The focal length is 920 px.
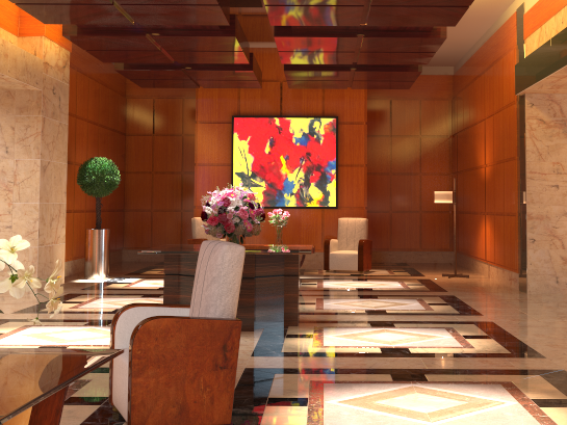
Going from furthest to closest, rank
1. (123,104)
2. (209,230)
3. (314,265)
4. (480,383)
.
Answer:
(123,104), (314,265), (209,230), (480,383)

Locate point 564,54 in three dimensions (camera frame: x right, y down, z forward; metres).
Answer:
(3.12, -1.75, 10.02)

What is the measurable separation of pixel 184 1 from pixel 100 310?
3.56 metres

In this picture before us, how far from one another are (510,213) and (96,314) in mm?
6375

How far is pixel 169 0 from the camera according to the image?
944 centimetres

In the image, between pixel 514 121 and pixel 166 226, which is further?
pixel 166 226

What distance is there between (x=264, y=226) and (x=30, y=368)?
13.4 metres

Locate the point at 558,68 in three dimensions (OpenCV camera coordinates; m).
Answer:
(3.13, -1.65, 10.30)

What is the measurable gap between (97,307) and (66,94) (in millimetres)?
4361

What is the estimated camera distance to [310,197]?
17224 millimetres

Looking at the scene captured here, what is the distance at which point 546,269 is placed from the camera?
12.4 meters

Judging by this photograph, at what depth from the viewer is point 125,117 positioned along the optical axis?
19.6m

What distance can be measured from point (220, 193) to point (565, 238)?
18.2 feet

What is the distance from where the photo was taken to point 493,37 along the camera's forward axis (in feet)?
48.1

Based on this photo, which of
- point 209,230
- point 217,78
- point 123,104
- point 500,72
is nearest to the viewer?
point 209,230

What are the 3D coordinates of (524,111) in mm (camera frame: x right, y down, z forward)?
(3312, -1381, 12454)

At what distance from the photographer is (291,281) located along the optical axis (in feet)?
29.8

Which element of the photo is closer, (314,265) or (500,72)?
(500,72)

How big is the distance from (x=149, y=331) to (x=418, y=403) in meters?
1.76

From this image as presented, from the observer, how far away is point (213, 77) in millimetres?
15099

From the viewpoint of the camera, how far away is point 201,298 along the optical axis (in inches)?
201

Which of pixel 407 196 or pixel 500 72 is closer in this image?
pixel 500 72

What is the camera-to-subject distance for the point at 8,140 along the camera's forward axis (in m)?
12.8
